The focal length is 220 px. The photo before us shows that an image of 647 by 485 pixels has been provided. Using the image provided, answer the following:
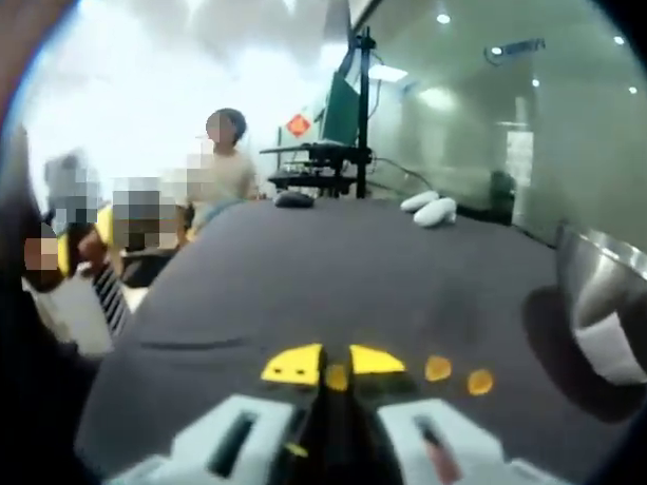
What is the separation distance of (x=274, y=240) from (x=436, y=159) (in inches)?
30.63

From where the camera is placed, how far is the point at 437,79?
631 mm

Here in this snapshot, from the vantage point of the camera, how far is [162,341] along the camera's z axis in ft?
0.377

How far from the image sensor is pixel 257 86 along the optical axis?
8.816 ft

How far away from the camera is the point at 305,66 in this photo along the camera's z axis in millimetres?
2508

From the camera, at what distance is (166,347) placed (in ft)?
0.363

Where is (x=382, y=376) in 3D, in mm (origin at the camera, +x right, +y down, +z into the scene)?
(22, 52, 72)

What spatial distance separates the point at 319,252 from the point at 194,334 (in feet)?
0.572

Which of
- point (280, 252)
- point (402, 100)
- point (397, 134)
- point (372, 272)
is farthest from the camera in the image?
point (397, 134)

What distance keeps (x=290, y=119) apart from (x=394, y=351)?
356.2cm

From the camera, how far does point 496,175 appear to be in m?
0.484

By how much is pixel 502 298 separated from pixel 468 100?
714mm

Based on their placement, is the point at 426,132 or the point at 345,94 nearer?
the point at 345,94

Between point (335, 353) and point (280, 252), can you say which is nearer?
point (335, 353)

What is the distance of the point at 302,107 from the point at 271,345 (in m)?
3.524

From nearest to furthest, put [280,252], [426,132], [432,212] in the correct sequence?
[280,252], [432,212], [426,132]

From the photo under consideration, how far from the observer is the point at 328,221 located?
1.316 ft

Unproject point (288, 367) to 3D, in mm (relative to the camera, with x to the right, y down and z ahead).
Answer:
(-15, 53, 82)

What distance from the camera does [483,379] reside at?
8.6 cm

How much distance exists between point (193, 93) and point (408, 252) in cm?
369.2

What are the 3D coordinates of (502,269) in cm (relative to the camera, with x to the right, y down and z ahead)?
(23.6, 3.5, 22.1)

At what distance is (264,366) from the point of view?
0.362ft
